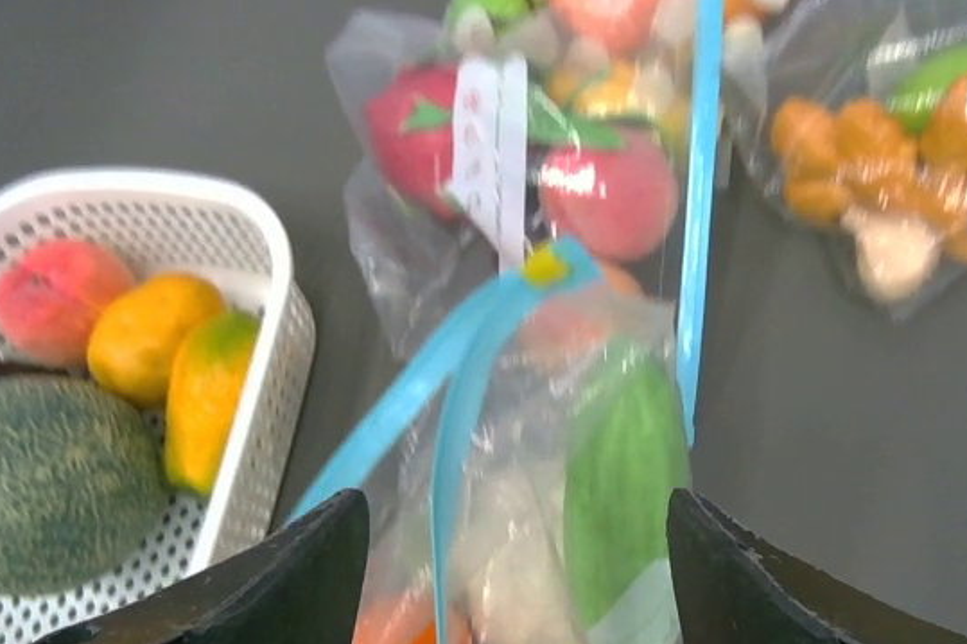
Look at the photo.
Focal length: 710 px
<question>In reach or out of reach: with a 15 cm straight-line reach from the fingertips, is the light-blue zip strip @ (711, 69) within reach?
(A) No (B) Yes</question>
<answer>A</answer>
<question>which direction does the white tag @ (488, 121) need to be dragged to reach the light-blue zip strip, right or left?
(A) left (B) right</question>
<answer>B</answer>
